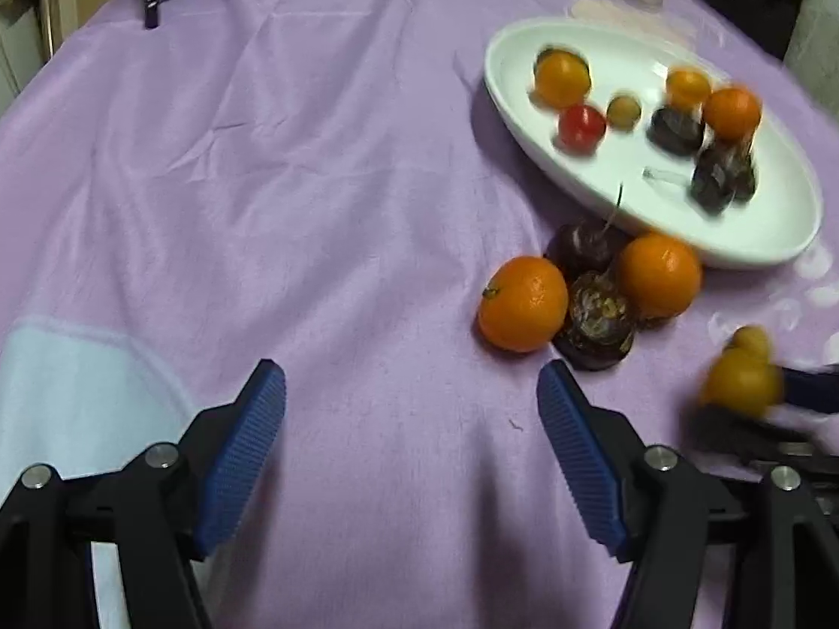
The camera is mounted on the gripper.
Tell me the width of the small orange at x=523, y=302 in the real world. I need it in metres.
The small orange at x=523, y=302: about 0.033 m.
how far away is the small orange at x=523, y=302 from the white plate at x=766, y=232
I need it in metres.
Approximately 0.199 m.
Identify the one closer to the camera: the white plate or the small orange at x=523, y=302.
The small orange is nearer the lens.
